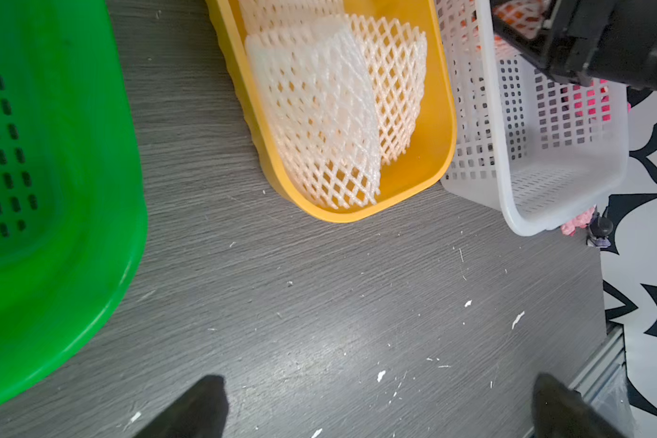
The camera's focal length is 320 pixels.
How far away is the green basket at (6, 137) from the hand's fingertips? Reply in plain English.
Measured from the fingertips, the green basket at (6, 137) is 21.8 cm away.
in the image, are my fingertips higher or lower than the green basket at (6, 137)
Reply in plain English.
In the image, the fingertips appear lower than the green basket at (6, 137).
